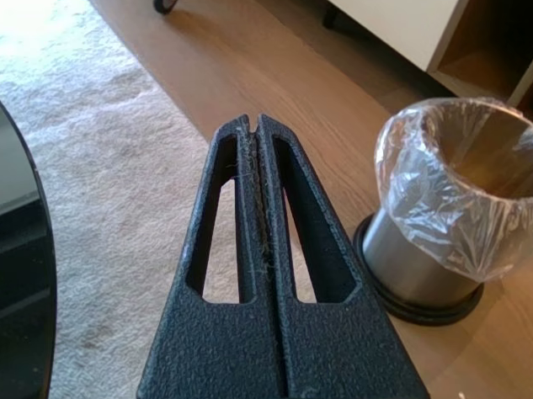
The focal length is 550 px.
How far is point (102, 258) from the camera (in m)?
0.941
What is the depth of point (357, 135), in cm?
121.3
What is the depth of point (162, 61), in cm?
134.7
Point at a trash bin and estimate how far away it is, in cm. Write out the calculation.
Pixel: (484, 171)
Edges: (442, 323), (497, 102)
Apparent size = √((497 − 442)² + (323 − 102)²) = 228 px
Real size ≈ 36.3 cm
Distance = focal length × real size / apparent size = 550 × 36.3 / 228 = 87.6 cm
